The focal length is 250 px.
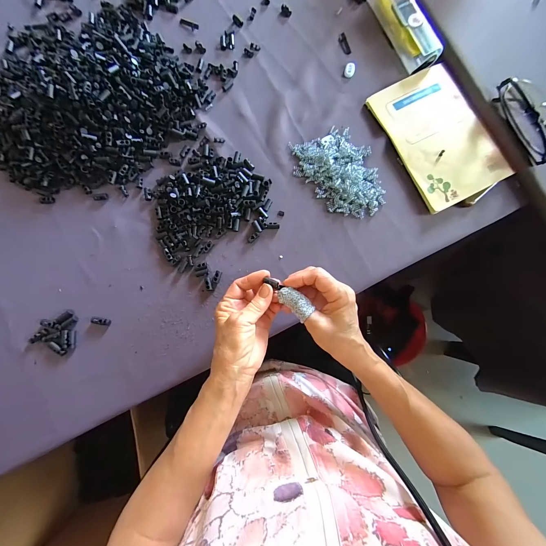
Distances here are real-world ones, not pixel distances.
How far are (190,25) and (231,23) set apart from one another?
6.8 cm

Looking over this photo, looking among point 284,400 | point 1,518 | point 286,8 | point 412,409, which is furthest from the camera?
point 1,518

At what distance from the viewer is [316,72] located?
40.0 centimetres

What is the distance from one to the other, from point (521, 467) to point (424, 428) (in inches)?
63.07

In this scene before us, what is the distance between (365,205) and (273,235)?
0.14 meters

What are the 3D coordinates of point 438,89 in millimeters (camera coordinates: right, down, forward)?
(258, -284, 384)

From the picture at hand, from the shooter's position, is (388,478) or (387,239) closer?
(388,478)

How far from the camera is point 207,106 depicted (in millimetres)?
391

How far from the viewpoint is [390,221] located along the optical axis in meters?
0.37

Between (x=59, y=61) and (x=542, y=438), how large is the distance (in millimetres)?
1315

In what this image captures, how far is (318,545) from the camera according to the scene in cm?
17.8

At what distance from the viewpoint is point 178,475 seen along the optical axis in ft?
0.83

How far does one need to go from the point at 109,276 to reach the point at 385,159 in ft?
1.47

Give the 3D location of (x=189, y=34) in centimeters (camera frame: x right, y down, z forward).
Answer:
(-13.9, -39.4, 40.9)

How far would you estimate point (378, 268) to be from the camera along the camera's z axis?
1.194 ft

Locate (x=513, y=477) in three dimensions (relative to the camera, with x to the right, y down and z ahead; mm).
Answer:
(1213, 1030, 1247)

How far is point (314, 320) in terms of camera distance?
26.4 centimetres

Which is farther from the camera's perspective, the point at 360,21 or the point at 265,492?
the point at 360,21

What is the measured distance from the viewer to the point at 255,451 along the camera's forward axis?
278 mm

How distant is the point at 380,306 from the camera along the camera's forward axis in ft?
2.74

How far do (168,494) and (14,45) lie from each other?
2.266ft

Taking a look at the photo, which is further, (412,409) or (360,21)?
(360,21)

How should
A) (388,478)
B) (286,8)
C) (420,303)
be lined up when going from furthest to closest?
(420,303) > (286,8) > (388,478)
